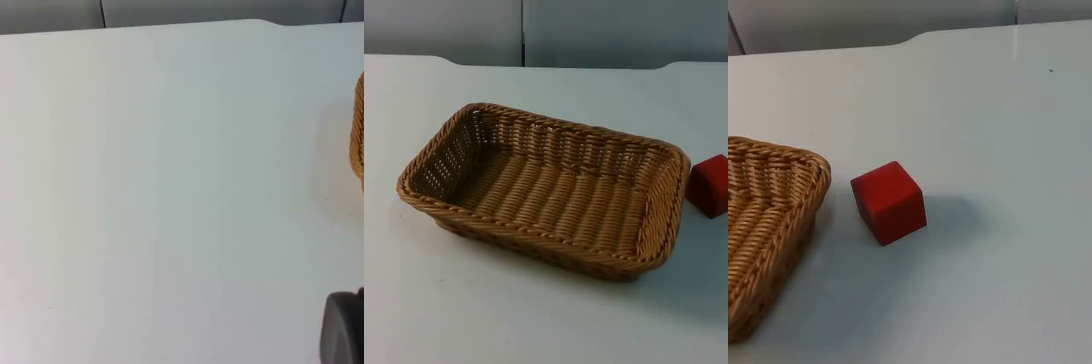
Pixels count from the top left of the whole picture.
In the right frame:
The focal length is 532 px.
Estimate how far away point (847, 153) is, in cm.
59.6
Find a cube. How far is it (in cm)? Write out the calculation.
Position in the image: (888, 200)
Endpoints: (874, 169), (906, 235)
Span in pixels = √((906 − 874)² + (235 − 169)²) = 73 px
Real span ≈ 6.9 cm
Depth = focal length × real span ÷ span in pixels = 532 × 6.9 ÷ 73 = 50.3 cm
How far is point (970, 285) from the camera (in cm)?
46.7
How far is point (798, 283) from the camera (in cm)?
48.1
